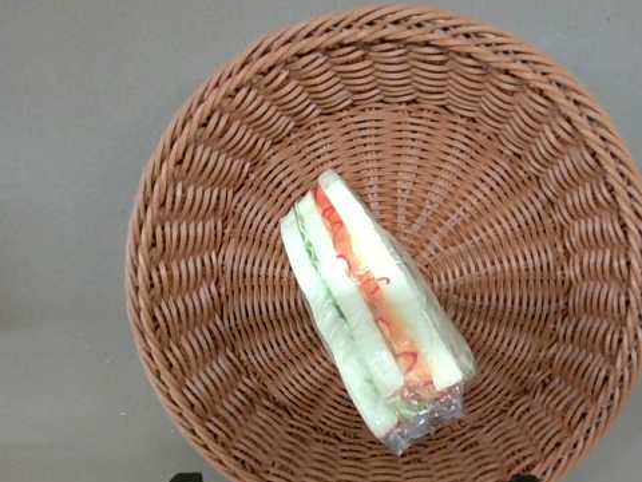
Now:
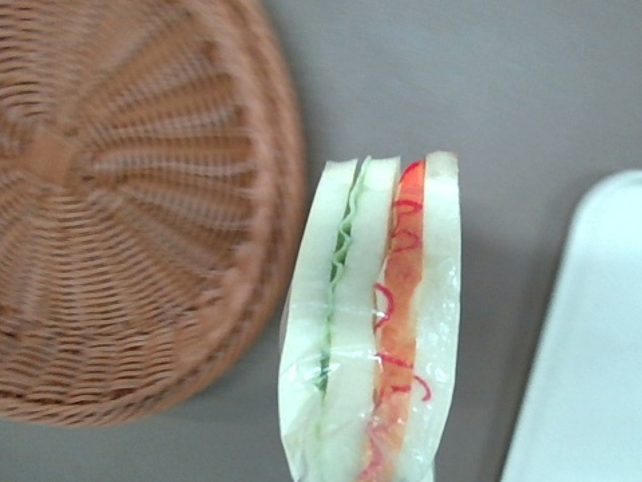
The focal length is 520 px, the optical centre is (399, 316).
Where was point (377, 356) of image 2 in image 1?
moved
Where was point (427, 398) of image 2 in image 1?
moved
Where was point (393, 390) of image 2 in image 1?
moved
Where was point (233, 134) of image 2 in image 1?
[545, 226]
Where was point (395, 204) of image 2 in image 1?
moved
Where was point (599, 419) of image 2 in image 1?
out of view
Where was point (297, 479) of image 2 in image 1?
moved
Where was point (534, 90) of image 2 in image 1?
out of view
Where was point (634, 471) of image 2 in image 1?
out of view
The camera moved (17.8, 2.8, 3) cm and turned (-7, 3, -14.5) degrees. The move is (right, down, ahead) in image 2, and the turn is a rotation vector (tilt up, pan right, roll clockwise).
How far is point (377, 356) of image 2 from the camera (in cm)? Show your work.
In image 1: it moved, so can't triangulate
Estimated depth ≈ 13.6 cm
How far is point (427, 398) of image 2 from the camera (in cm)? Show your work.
In image 1: it moved, so can't triangulate
Estimated depth ≈ 13.6 cm
